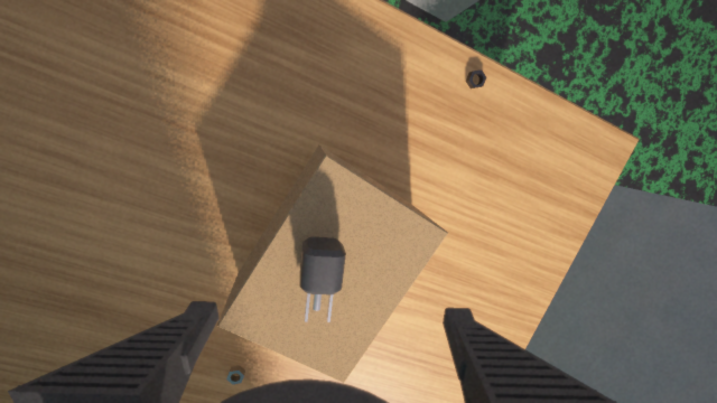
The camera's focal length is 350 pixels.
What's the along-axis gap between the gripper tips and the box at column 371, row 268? 81 millimeters
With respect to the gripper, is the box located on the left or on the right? Right
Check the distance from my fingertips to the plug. 56 millimeters
